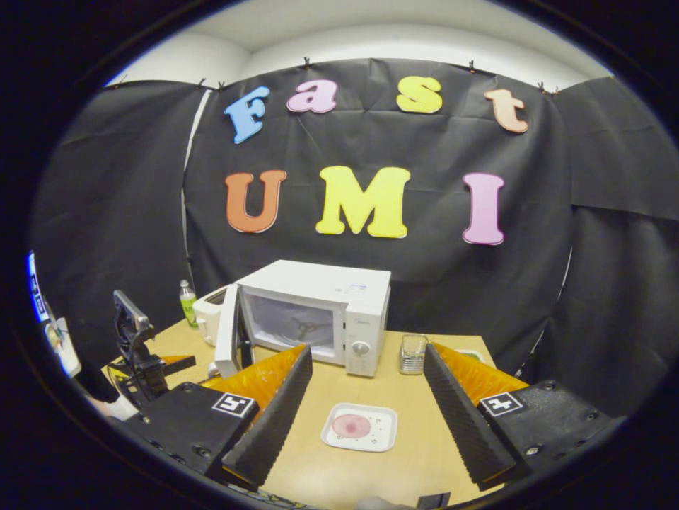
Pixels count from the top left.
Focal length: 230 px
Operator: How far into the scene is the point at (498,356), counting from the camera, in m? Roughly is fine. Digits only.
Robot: 0.78
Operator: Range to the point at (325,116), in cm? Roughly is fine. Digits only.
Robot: 80
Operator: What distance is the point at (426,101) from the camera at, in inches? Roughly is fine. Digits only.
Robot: 27
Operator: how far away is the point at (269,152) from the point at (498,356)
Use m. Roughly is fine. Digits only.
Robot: 1.51
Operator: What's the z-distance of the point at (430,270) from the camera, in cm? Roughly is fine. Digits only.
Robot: 83
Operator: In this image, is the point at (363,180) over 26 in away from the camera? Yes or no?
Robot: yes
